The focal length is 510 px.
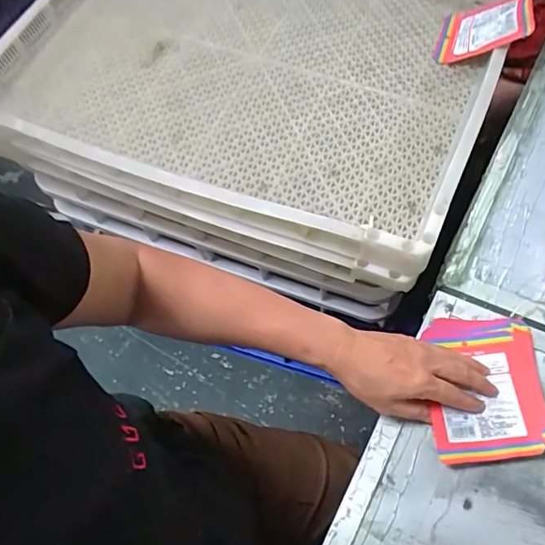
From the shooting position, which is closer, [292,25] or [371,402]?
[371,402]

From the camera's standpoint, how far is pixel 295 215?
0.60 m

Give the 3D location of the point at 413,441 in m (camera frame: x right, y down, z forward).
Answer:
(0.149, 0.179, 0.506)

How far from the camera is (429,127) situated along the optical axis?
0.69 metres

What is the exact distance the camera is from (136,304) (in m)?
0.48

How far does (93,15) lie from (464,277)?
0.66 meters

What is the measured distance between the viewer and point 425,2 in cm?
81.0

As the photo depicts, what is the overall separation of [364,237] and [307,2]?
1.462 feet

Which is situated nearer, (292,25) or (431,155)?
(431,155)

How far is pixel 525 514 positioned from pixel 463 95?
0.53m

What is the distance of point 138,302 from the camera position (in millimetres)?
483

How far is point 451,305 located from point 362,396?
182 millimetres

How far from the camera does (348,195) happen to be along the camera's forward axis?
654mm

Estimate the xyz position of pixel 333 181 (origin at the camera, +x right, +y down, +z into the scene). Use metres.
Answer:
(0.080, -0.112, 0.662)

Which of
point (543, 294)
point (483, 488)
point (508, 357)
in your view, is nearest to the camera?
point (483, 488)

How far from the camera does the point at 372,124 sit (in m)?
0.70

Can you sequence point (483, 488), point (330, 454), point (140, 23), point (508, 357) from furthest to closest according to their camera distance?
point (140, 23) → point (330, 454) → point (508, 357) → point (483, 488)

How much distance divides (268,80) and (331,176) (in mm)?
185

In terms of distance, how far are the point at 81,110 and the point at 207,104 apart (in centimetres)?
16.9

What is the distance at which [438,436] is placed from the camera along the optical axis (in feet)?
1.61

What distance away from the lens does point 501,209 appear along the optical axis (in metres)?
0.64

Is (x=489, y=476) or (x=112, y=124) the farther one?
(x=112, y=124)

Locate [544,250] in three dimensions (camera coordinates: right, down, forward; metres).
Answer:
(0.336, -0.026, 0.604)
